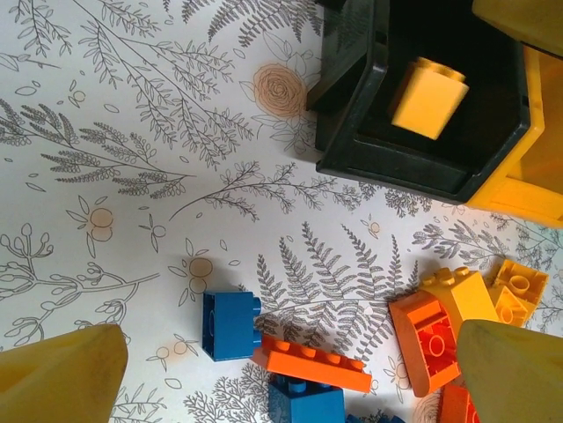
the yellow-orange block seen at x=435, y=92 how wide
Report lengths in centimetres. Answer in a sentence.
The width of the yellow-orange block seen at x=435, y=92 is 3.7 cm.
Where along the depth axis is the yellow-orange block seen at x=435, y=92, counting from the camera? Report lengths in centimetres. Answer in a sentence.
The scene depth at the yellow-orange block seen at x=435, y=92 is 21.5 cm.
